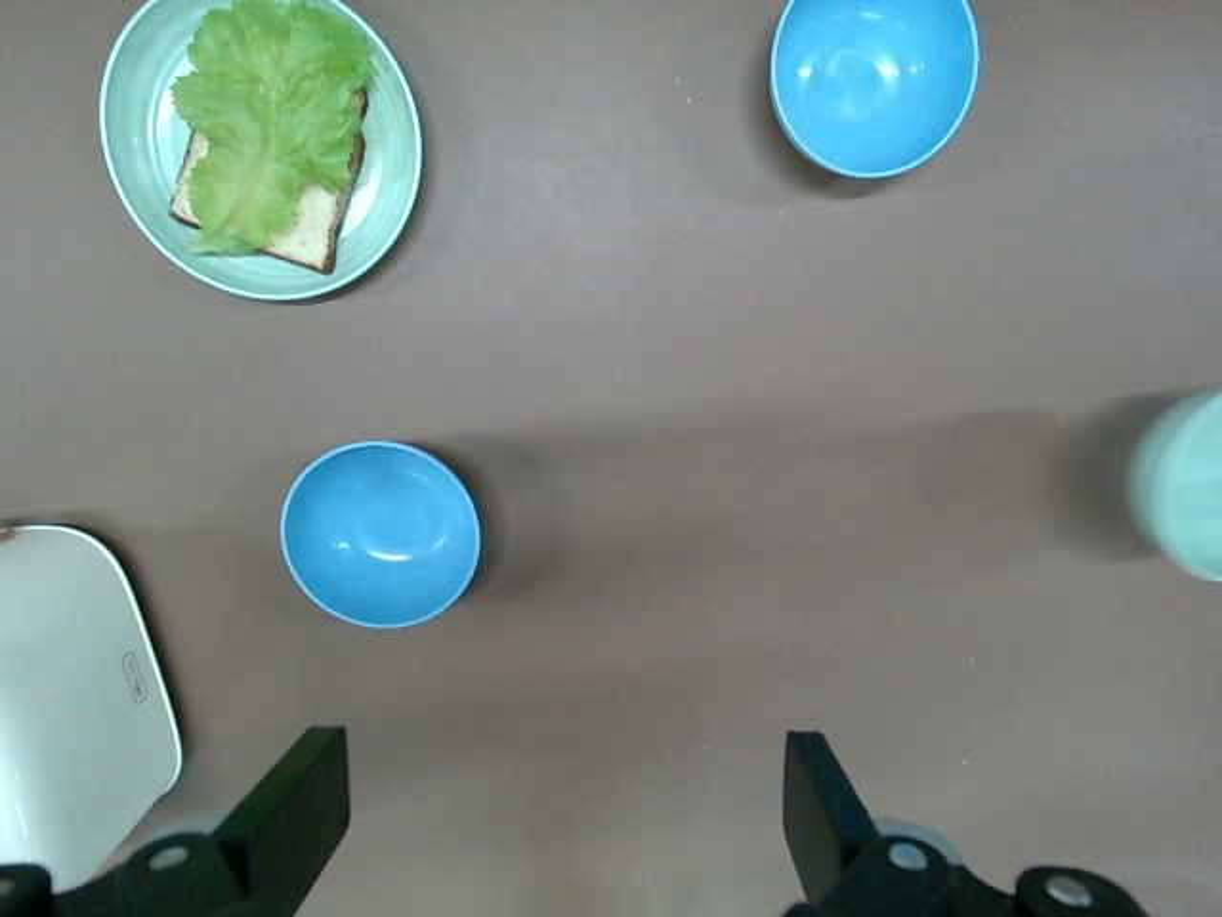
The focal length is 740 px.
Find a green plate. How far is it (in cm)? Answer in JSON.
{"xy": [146, 134], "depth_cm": 47.5}
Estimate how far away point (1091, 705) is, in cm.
63.3
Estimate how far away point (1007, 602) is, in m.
0.605
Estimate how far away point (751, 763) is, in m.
0.623
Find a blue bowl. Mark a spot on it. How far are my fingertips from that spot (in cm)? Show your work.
Where the fingertips would meet: at (570, 746), depth ≈ 16.4 cm
Blue bowl: at (871, 75), depth ≈ 49.9 cm
Ahead = object depth - fingertip depth = 49.9 - 16.4 = 33.5 cm
Right of the fingertips ≈ 18.3 cm
Down from the fingertips ≈ -32.8 cm
Total distance = √(ahead² + right² + down²) = √(33.5² + 18.3² + (-32.8)²) = 50.3 cm
